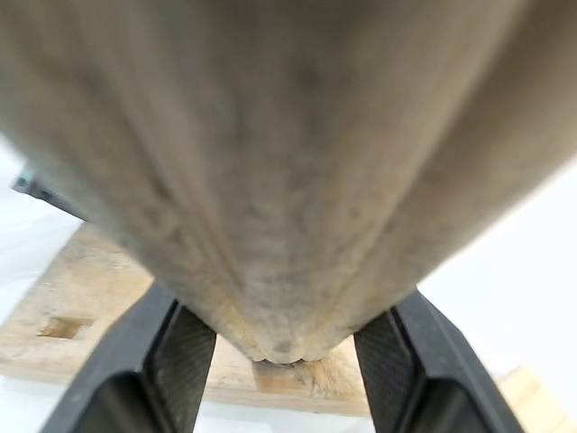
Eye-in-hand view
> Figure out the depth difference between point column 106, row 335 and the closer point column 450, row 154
about 21 mm
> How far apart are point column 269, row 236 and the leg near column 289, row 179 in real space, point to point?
about 13 mm
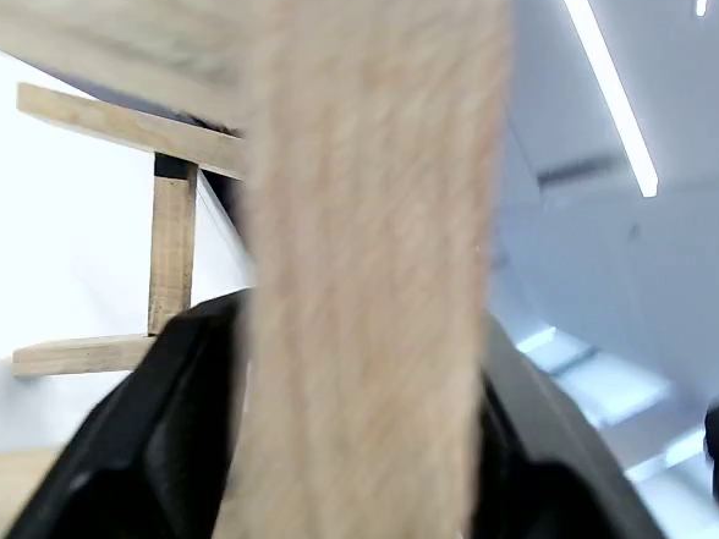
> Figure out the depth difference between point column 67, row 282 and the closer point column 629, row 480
about 252 mm
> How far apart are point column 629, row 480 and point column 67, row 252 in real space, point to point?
about 396 mm
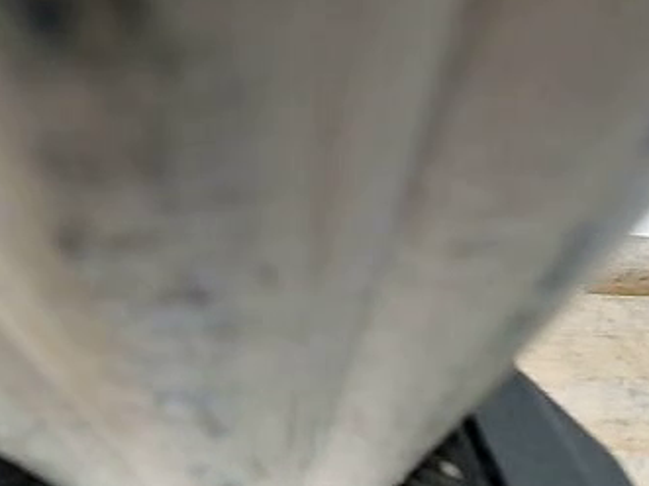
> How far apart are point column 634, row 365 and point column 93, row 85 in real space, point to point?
about 132 mm
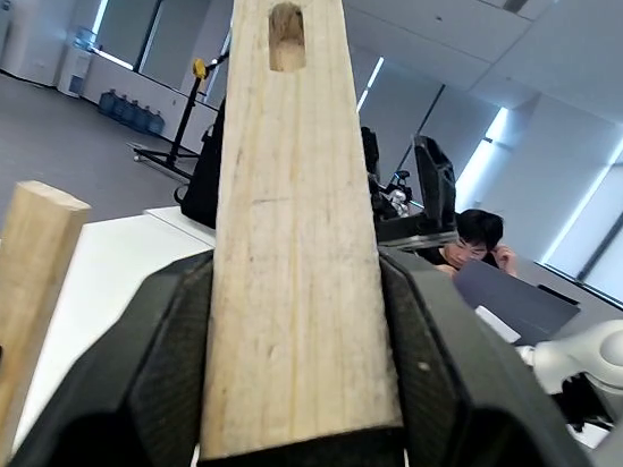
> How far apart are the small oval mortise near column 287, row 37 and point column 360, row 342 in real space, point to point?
about 101 mm
